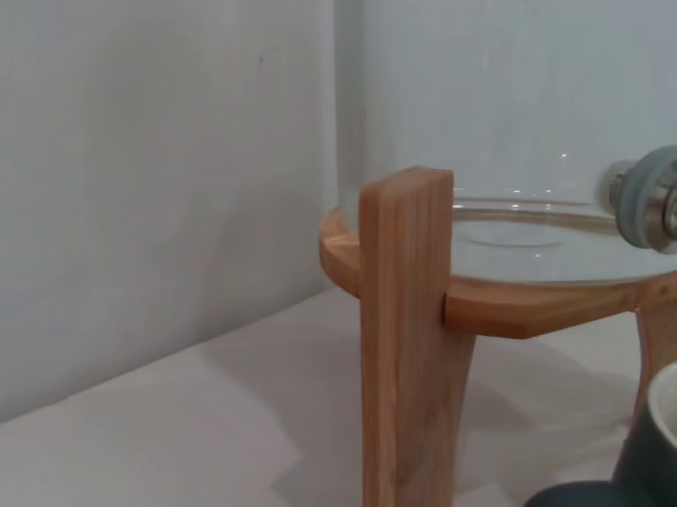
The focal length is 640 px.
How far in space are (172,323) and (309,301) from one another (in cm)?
9.8

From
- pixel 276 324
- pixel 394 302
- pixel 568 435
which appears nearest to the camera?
pixel 394 302

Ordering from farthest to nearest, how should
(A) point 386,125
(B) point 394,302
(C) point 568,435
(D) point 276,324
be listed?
1. (D) point 276,324
2. (C) point 568,435
3. (A) point 386,125
4. (B) point 394,302

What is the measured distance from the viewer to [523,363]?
366mm

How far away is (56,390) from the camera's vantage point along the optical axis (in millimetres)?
347

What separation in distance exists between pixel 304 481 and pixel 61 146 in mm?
194

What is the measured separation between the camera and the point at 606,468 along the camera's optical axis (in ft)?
0.932

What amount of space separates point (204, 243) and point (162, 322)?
0.053m

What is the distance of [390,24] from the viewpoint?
0.225m

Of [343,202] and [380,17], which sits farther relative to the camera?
[343,202]

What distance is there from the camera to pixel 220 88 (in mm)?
364

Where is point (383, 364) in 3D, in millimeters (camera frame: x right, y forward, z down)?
(16, 195, 33)

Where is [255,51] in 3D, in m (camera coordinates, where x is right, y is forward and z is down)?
(-0.044, 0.373, -0.118)

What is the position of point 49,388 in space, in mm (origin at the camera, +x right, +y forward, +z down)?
(-149, 344, 70)

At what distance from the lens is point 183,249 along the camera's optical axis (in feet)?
1.237

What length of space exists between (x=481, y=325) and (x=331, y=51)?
26.4cm

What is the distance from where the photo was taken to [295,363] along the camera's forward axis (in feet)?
1.206

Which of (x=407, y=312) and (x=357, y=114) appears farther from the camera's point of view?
(x=357, y=114)

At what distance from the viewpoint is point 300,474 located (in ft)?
0.923

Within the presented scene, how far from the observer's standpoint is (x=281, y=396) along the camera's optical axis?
33.7 cm

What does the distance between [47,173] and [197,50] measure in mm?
102

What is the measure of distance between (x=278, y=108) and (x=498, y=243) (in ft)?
0.647

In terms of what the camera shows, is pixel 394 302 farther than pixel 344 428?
No
